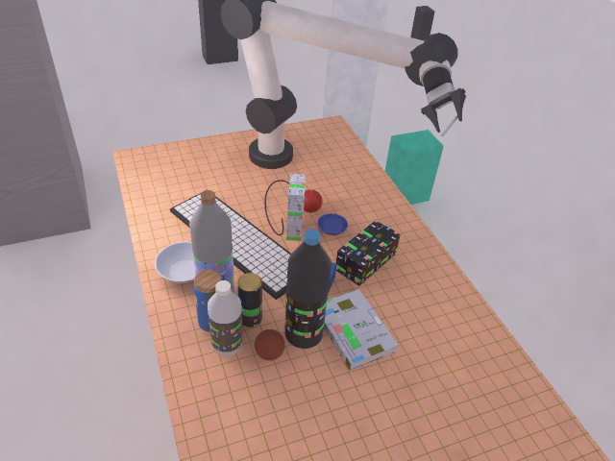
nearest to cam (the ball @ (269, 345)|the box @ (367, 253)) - the ball
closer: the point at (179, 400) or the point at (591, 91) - the point at (179, 400)
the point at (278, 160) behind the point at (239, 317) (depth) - 1.8 ft
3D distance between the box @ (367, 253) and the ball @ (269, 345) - 1.2 ft
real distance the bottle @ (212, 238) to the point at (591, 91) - 12.4 ft
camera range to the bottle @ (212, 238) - 3.8 ft
